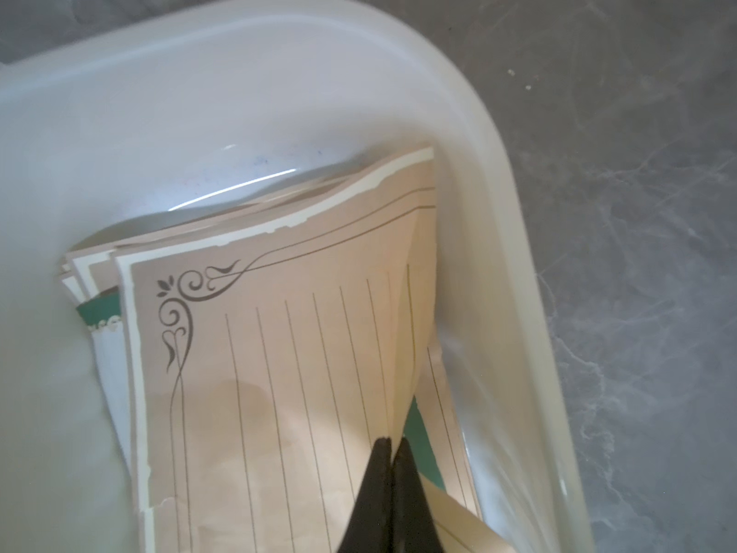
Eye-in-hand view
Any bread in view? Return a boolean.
false

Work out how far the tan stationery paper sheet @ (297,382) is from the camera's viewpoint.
Its depth is about 5 inches.

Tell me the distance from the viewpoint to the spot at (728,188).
5 inches, roughly.

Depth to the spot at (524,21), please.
Roughly 5 inches.

